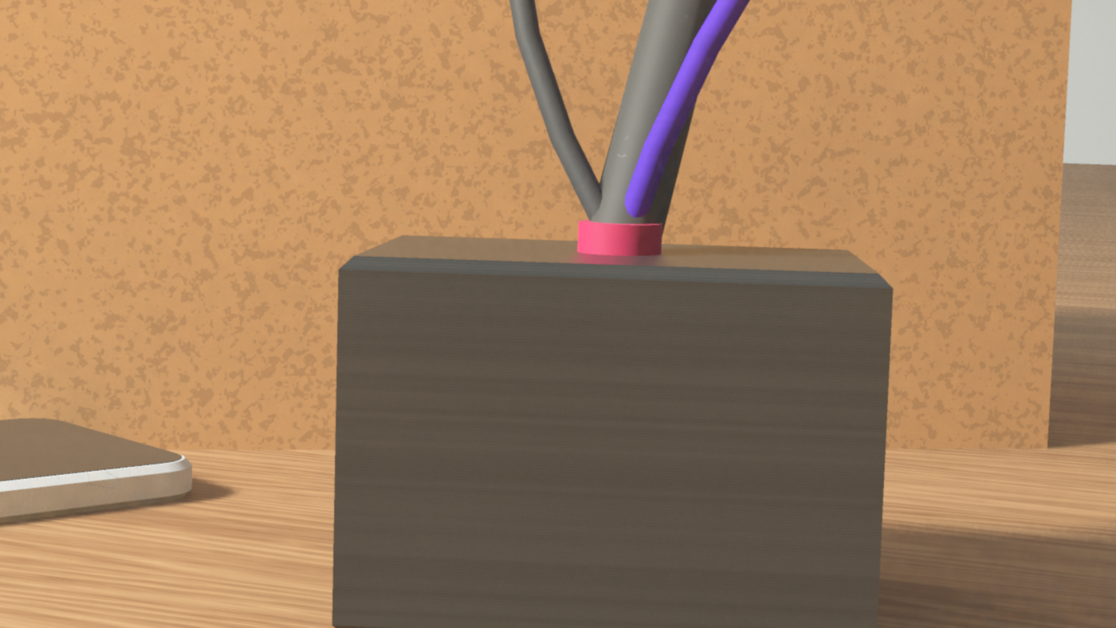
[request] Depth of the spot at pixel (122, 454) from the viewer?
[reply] About 40.7 cm.
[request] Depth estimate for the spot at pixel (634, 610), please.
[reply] The camera is 29.8 cm from the spot at pixel (634, 610).
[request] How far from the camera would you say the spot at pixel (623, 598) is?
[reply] Its depth is about 29.8 cm.
